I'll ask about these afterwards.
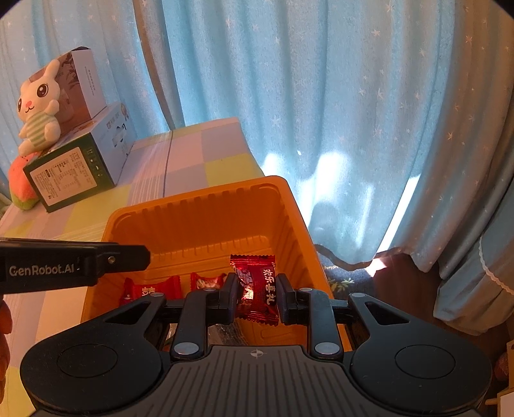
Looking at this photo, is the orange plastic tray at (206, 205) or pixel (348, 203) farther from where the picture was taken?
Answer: Pixel (348, 203)
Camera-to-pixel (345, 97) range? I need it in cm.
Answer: 57.5 cm
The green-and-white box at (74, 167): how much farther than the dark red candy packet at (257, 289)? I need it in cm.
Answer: 22.6 cm
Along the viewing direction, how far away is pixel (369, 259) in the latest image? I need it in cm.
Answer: 100.2 cm
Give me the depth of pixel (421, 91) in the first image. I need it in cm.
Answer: 45.6 cm
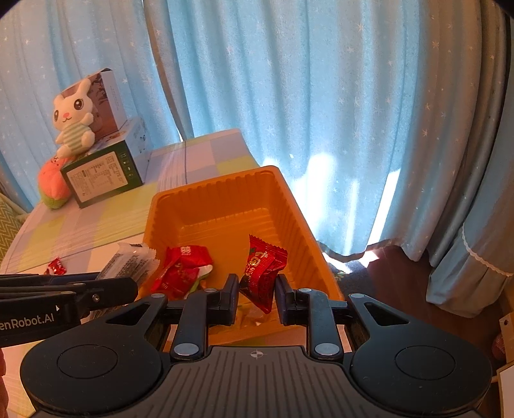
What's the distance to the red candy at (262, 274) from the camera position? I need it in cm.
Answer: 13.8 cm
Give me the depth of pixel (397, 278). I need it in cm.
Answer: 106.9 cm
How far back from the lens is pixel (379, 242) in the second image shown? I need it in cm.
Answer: 114.8 cm
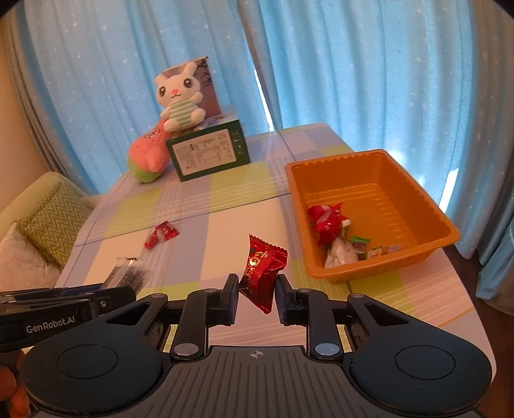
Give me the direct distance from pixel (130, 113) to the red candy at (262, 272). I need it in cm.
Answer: 107.4 cm
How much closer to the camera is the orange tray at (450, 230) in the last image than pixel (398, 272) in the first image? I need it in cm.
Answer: 78.4 cm
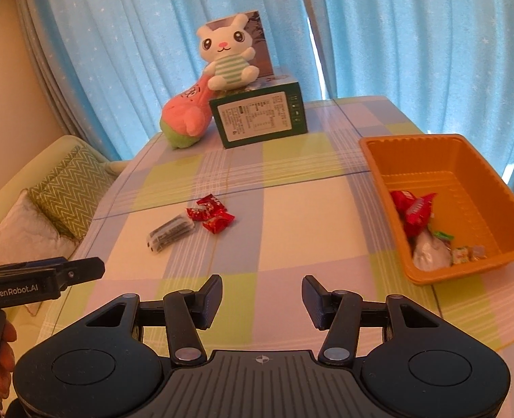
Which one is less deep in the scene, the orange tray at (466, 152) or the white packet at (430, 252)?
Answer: The white packet
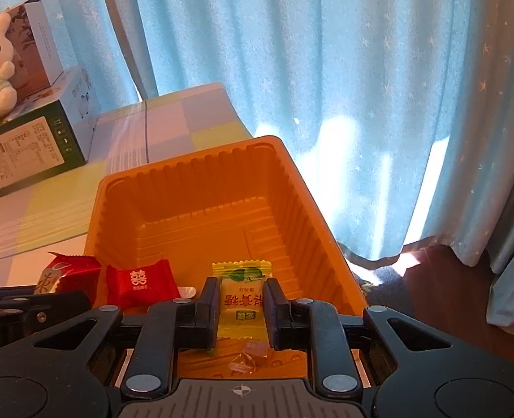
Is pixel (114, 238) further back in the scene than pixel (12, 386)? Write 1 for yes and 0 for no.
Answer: 1
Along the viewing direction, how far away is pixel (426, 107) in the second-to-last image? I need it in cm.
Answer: 66.5 cm
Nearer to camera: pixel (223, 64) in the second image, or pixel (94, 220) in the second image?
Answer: Pixel (94, 220) in the second image
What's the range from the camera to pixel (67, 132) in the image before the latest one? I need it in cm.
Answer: 128.8 cm
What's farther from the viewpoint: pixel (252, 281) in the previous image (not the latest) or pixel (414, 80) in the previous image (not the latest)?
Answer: Pixel (414, 80) in the previous image (not the latest)
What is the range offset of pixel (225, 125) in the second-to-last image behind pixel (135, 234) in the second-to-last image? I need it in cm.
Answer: 11.5 cm
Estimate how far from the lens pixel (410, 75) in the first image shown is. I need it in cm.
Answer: 44.5 cm
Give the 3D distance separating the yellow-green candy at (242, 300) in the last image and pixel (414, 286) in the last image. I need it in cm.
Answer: 116.7 cm
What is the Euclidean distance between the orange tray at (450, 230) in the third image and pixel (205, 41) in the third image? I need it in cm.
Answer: 90.9 cm
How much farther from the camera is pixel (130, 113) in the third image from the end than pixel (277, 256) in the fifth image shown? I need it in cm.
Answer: 56.1 cm
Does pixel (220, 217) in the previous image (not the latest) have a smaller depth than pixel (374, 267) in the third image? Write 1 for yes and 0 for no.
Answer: 0
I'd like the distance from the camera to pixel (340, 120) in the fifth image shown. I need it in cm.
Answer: 83.8 cm
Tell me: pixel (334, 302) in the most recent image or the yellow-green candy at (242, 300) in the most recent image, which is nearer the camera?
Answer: The yellow-green candy at (242, 300) in the most recent image
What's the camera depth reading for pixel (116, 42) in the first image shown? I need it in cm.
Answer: 40.4 cm
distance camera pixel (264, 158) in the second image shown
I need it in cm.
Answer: 84.8 cm
